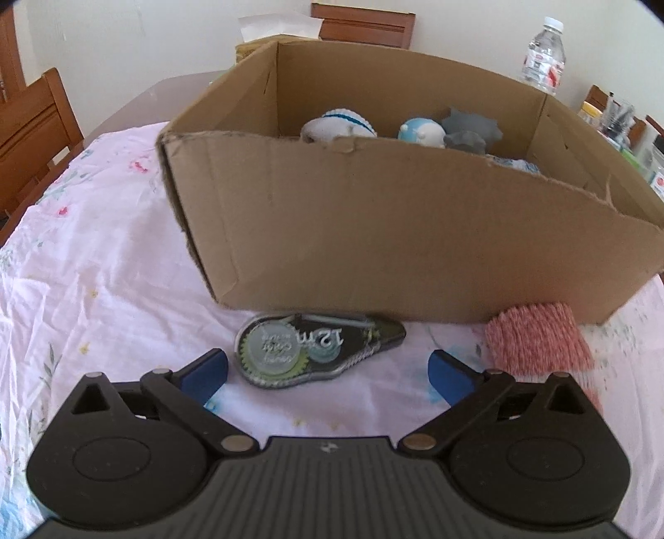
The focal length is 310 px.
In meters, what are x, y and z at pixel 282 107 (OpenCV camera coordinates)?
(-0.045, -0.168, 0.267)

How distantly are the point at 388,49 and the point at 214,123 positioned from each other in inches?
7.66

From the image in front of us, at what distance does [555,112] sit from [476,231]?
25.5 cm

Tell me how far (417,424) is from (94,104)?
1827 mm

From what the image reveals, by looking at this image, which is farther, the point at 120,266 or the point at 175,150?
the point at 120,266

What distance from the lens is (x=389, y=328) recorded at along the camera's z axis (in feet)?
0.51

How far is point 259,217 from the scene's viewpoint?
0.11 m

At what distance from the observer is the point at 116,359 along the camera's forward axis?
5.50 inches

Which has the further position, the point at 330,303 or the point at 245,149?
the point at 330,303

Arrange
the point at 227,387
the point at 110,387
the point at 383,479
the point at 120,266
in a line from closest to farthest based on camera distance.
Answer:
the point at 383,479 < the point at 110,387 < the point at 227,387 < the point at 120,266

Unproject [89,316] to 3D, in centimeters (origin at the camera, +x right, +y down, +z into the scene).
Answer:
(-15.3, 2.4, 15.3)

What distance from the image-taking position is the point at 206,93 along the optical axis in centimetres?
11.0

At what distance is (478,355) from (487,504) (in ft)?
0.43

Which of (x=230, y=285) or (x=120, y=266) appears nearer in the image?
(x=230, y=285)

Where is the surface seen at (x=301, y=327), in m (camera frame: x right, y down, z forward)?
(-0.014, 0.024, 0.154)

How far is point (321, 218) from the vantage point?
0.350 ft

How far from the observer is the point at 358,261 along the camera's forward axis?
0.12 metres

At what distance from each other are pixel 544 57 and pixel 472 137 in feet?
0.95

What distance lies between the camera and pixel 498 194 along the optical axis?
0.295 ft

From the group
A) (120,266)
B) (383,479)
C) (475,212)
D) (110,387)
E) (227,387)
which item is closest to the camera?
(383,479)

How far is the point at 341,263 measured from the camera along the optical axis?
127 millimetres

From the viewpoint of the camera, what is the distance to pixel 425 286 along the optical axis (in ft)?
0.45

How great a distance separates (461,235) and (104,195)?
290mm
